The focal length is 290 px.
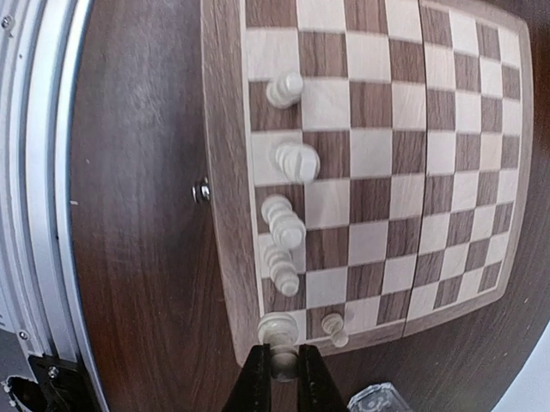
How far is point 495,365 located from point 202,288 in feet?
1.568

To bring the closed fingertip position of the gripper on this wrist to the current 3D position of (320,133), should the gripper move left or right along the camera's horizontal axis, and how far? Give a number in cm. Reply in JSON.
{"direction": "right", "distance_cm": 2.2}

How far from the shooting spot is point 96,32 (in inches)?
5.75

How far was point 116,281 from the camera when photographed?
0.639ft

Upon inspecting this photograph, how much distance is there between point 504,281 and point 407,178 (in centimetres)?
19.2

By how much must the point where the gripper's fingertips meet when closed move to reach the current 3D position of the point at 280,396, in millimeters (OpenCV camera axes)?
(-1, -6, -29)

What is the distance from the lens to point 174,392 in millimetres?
234

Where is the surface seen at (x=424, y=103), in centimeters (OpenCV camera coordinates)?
(9.7, -6.7, 17.1)

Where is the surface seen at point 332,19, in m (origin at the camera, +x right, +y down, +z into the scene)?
(0.031, -0.110, 0.148)

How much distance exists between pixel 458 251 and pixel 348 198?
0.389 feet

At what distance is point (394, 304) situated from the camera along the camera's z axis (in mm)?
211

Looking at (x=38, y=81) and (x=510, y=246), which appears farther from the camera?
(x=510, y=246)

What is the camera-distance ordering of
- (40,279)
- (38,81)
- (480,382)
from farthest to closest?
(480,382)
(40,279)
(38,81)

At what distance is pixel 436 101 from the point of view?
0.173 metres

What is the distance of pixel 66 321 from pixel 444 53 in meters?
0.371

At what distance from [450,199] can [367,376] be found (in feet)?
0.680

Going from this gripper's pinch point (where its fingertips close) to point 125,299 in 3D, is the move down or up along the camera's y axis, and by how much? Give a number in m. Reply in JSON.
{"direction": "down", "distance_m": 0.021}

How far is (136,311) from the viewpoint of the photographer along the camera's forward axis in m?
0.204

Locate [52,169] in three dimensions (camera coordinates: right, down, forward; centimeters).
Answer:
(-16.2, -2.5, 16.5)

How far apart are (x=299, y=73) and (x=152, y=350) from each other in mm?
244

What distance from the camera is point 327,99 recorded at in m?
0.162

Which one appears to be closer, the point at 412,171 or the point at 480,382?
the point at 412,171

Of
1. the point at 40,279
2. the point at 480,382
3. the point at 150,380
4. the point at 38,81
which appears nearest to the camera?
the point at 38,81

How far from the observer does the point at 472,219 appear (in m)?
0.205

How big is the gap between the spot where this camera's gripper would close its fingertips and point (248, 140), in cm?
11.5

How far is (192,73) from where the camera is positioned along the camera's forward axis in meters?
0.167
